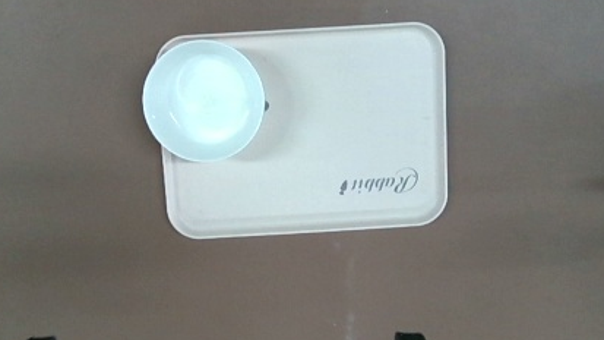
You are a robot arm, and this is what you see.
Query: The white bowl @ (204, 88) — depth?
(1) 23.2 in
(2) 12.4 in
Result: 1
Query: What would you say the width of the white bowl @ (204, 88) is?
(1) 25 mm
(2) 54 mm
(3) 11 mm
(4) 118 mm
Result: 4
